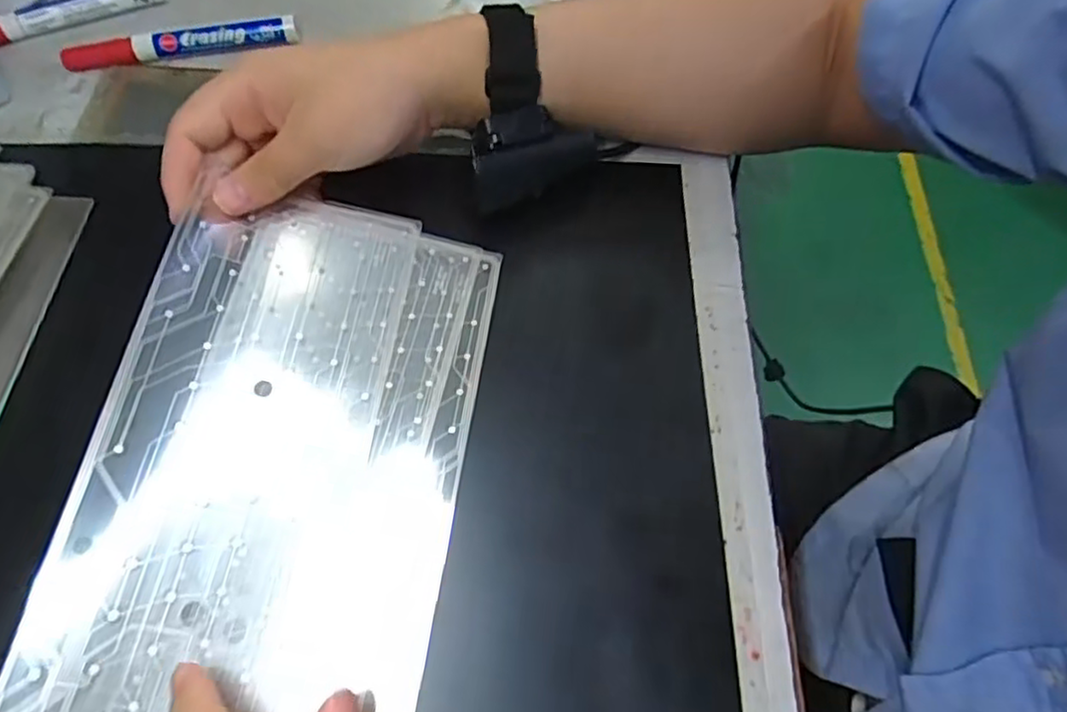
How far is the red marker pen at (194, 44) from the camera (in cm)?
42.6
